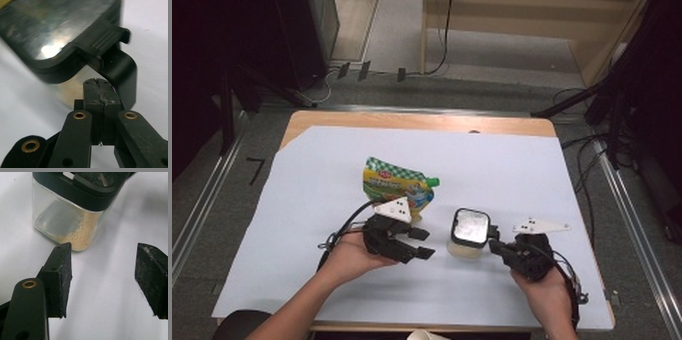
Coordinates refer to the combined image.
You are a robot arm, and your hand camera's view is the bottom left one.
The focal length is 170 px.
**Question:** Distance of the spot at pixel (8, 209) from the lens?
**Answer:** Approximately 19.9 centimeters

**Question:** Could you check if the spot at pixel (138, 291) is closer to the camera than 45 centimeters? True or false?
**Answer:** True

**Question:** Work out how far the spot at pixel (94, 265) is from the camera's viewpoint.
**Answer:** Approximately 18.9 centimeters

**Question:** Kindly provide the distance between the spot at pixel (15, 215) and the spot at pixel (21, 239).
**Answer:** Approximately 3.6 centimeters

